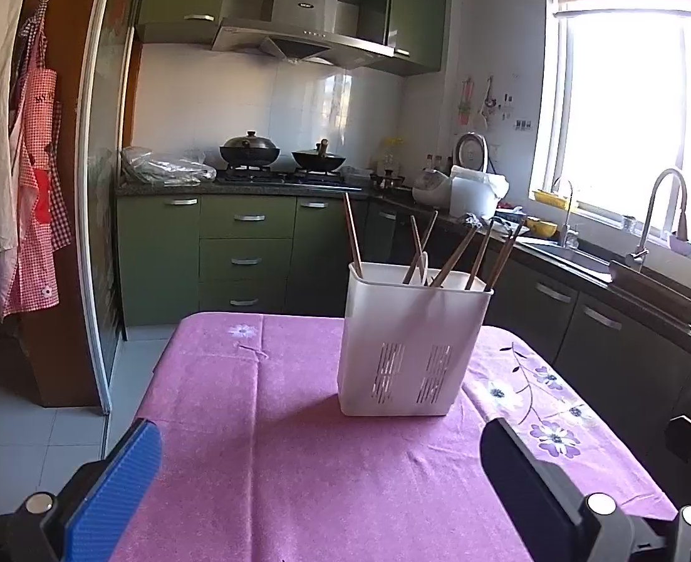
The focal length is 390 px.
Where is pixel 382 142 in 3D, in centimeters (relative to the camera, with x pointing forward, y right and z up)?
(254.9, 26.3, 96.1)

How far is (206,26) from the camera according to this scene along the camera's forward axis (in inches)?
61.02

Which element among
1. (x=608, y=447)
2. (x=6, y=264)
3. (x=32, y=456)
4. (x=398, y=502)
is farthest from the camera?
(x=32, y=456)

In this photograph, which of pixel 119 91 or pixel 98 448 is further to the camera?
pixel 119 91

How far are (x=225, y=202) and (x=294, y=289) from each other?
60.4 cm

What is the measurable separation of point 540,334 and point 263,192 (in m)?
1.366

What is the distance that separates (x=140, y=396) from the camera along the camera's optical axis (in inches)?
54.66

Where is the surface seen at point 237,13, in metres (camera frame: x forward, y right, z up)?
(1.843, -0.604, 1.628)

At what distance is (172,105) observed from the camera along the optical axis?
1.913 m

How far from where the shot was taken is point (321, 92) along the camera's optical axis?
89.51 inches

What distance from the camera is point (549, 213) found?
1620mm

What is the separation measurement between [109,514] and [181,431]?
0.305 m

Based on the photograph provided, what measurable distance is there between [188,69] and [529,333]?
2.180 meters

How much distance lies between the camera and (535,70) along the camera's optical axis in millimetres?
1571

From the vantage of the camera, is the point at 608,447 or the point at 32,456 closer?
the point at 608,447

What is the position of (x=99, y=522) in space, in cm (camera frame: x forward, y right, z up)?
(6.2, -5.6, -5.4)

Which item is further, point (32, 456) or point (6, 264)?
point (32, 456)

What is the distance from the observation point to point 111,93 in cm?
130.2

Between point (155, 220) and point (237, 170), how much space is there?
0.589 metres

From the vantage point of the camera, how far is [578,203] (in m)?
1.577

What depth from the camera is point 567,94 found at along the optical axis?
1.550 m

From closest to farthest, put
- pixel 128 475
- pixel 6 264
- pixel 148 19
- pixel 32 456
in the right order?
pixel 128 475 < pixel 6 264 < pixel 32 456 < pixel 148 19

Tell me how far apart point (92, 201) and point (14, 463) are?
0.998 meters
